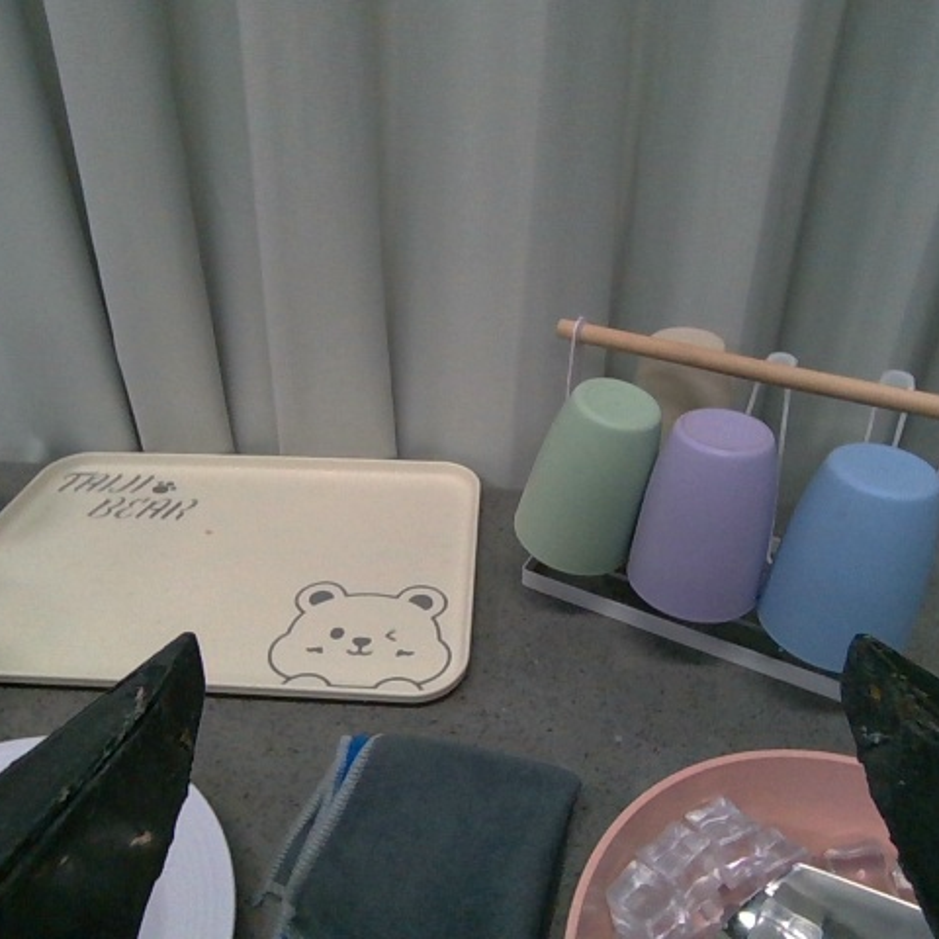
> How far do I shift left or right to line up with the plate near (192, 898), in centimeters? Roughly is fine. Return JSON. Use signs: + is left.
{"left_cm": 12}
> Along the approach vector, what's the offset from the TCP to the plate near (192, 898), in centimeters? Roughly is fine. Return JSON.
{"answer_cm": 13}
